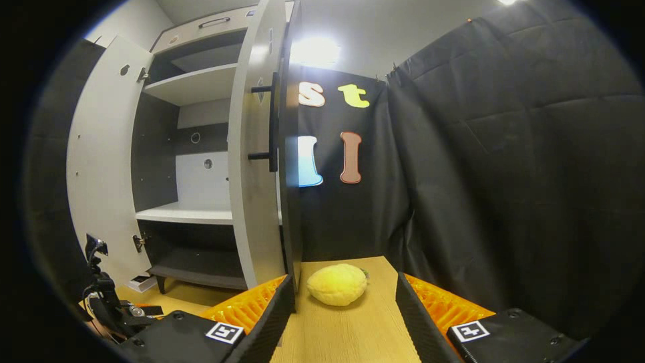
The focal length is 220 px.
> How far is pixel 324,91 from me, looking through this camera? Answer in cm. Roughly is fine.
111 cm
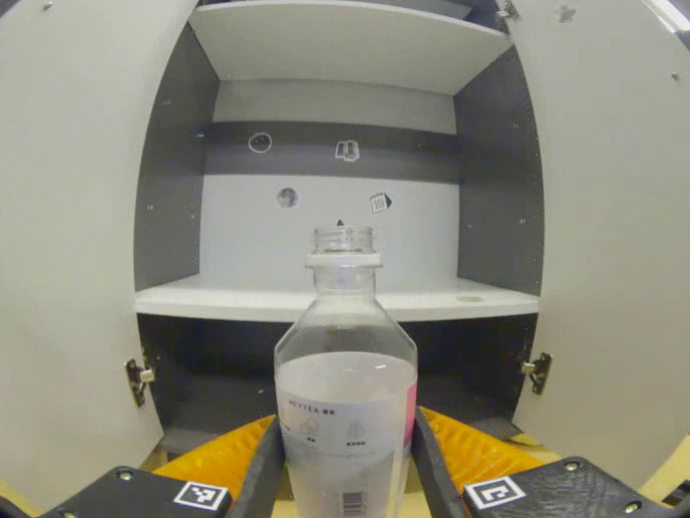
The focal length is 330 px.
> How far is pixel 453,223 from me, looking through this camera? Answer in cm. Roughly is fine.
62 cm
